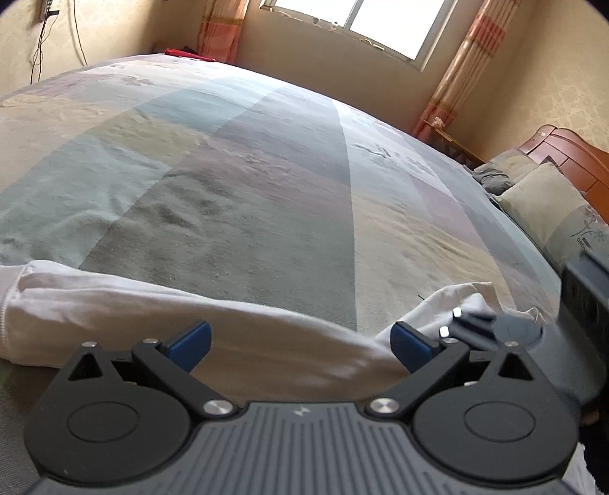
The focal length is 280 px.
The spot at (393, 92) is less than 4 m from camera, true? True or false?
true
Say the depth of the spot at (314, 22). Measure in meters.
The depth is 1.667 m.
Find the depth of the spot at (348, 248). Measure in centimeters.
The camera is 31.6 cm from the spot at (348, 248).
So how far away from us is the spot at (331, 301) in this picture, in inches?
Depth: 9.7 in.
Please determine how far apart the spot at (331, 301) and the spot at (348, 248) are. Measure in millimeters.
It's about 89 mm.
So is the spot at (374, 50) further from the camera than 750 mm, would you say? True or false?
true
